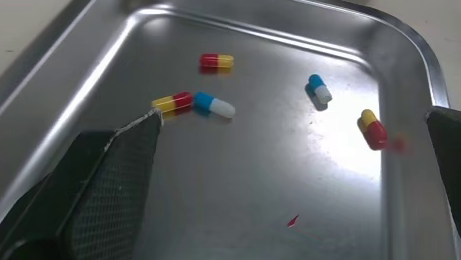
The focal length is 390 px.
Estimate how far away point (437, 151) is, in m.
0.094
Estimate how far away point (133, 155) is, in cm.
8.1
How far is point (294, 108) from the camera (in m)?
0.216
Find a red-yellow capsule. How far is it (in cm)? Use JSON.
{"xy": [218, 60], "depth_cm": 22.7}
